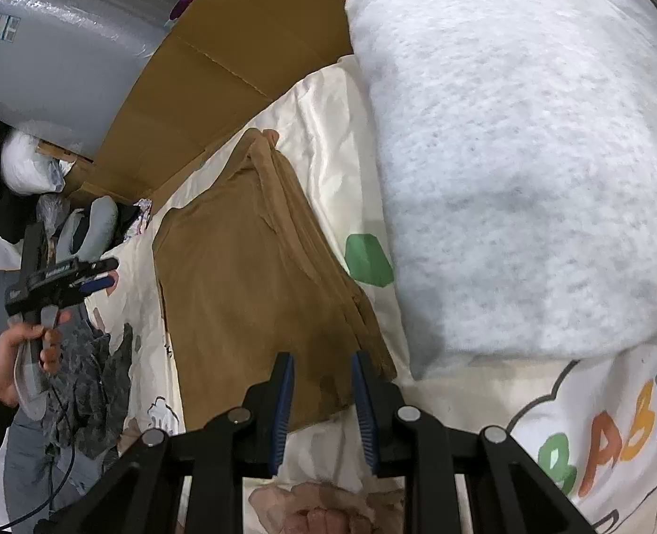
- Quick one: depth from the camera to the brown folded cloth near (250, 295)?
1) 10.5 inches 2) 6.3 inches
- 1)
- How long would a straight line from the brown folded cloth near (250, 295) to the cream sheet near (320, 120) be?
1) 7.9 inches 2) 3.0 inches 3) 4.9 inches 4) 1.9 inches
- 1)
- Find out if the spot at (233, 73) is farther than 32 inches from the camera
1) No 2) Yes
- 1)
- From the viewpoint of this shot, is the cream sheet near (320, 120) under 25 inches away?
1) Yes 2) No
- 1)
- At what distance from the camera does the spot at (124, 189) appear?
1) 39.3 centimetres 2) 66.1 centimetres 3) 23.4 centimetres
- 2)
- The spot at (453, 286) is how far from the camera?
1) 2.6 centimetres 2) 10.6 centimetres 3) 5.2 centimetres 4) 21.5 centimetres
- 2)
